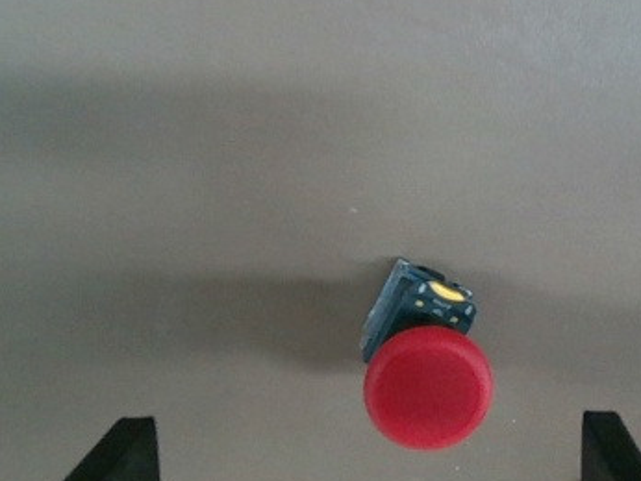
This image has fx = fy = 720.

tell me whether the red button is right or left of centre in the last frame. right
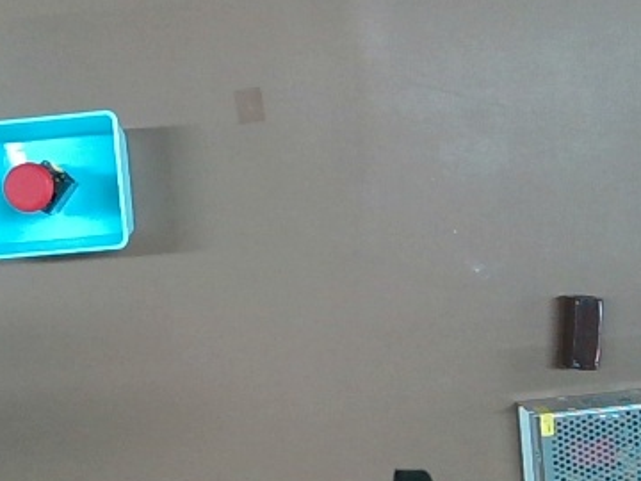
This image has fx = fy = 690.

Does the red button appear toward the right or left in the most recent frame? left
